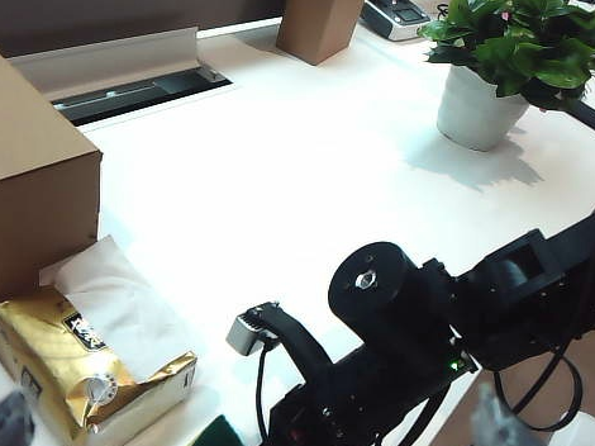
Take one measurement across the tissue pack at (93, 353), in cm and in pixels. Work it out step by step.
Physical size: about 13.7 cm
Opposite edges: (45, 287), (146, 426)
Size in the image = sqrt((146 - 45)^2 + (426 - 287)^2) = 172 px
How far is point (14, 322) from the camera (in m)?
0.443
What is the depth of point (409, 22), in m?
1.346
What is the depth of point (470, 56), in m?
0.904
